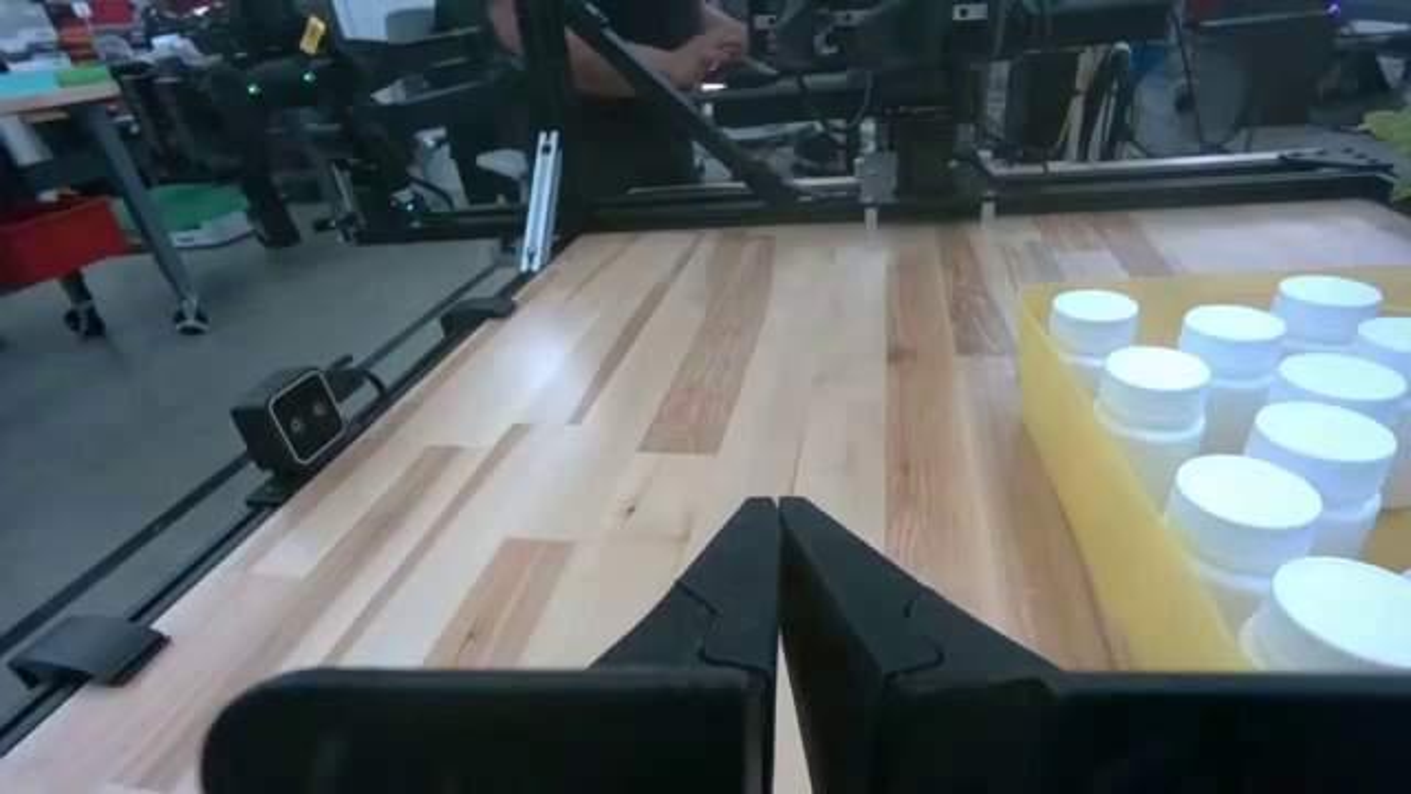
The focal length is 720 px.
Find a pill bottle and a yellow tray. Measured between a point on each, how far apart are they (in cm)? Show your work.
Pill bottle: at (1094, 312), depth ~ 32.2 cm
Yellow tray: at (1173, 636), depth ~ 20.7 cm
Gap across the image ~ 11.6 cm
Depth gap = 32.2 - 20.7 = 11.5 cm
Straight-line distance = sqrt(gap across the image**2 + depth gap**2) = sqrt(11.6**2 + 11.5**2) = 16.3 cm
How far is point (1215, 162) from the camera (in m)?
0.689
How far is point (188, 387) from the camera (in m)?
2.413
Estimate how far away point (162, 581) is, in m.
0.340
